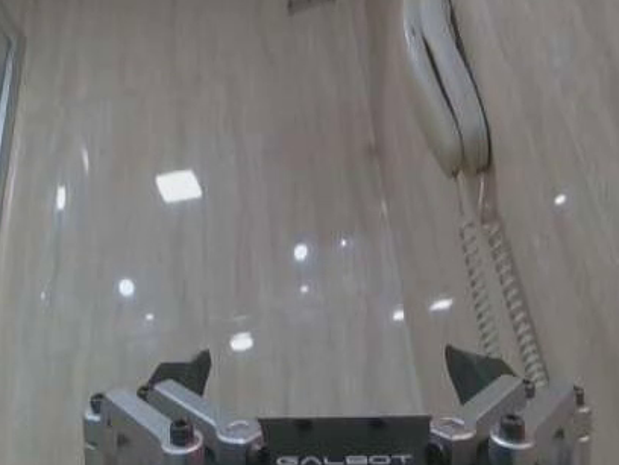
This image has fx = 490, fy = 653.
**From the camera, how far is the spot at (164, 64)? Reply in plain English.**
The spot at (164, 64) appears at a camera distance of 146.4 cm.

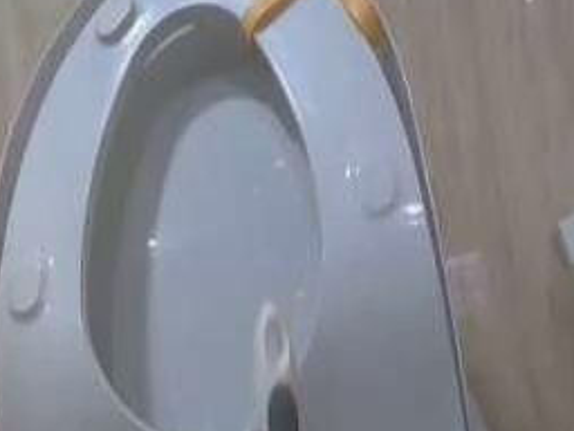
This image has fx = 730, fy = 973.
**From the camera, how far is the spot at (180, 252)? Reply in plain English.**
The spot at (180, 252) appears at a camera distance of 66.2 cm.

